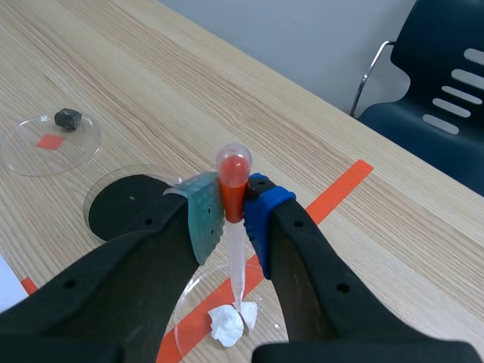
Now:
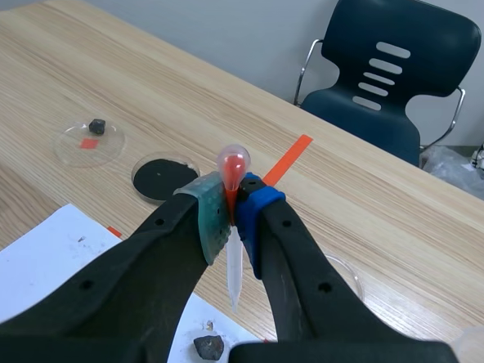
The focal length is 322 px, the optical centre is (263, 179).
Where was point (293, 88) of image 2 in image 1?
[351, 98]
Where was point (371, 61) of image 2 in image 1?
[454, 73]
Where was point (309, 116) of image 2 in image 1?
[371, 134]
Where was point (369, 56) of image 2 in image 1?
[452, 66]
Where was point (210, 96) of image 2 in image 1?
[235, 94]
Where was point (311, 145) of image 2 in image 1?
[369, 177]
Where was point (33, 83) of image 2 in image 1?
[13, 57]
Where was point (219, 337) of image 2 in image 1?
out of view
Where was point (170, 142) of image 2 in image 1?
[163, 151]
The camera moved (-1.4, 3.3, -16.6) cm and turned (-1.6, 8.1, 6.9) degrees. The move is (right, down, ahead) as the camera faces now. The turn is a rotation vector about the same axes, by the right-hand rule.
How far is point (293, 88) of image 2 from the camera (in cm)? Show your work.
In image 1: (351, 98)
Lens distortion: small
Without the rotation = (351, 98) rotated by (1.6, -8.1, -6.9) degrees = (294, 83)
Disparity in y = 83 - 88 = -5 px, too small to triangulate
Depth ≈ 129.3 cm
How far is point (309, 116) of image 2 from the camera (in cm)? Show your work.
In image 1: (371, 134)
Lens distortion: small
Without the rotation = (371, 134) rotated by (1.6, -8.1, -6.9) degrees = (316, 117)
Disparity in x = 316 - 309 = 7 px, too small to triangulate
Depth ≈ 58.6 cm
